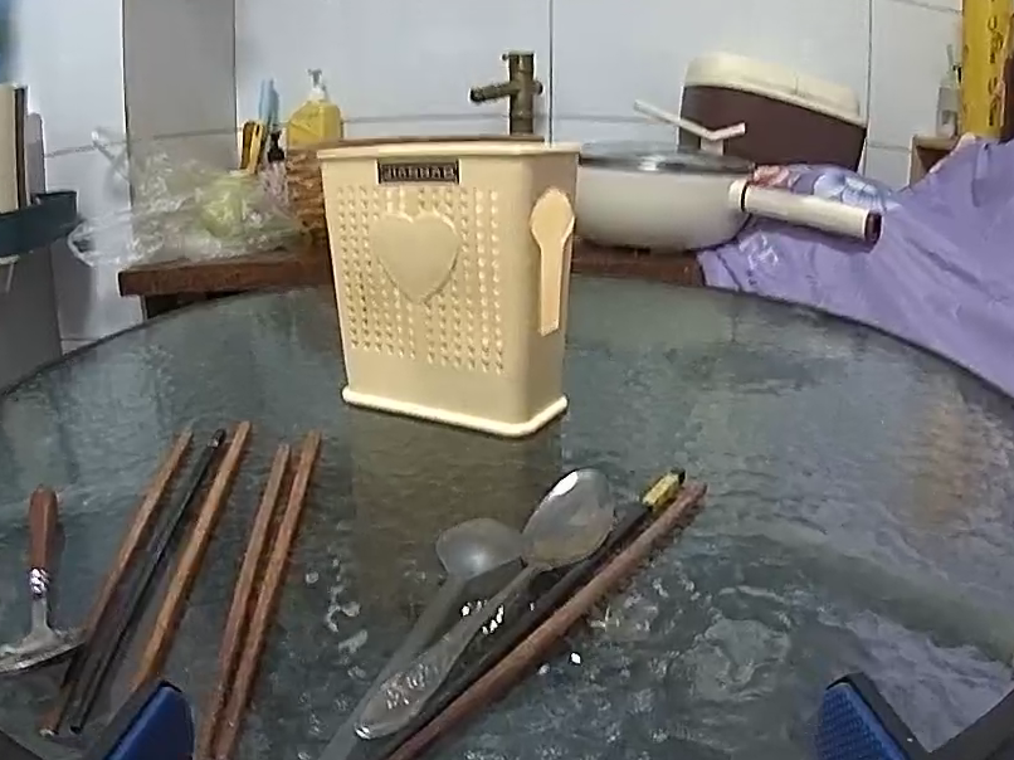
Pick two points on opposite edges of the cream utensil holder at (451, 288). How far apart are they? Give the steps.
Physical span ≈ 14.2 cm
Edges: (334, 288), (571, 288)
Span in the image = 571 − 334 = 237 px
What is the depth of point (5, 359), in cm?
95.8
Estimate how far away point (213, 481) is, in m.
0.37
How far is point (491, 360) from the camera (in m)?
0.42
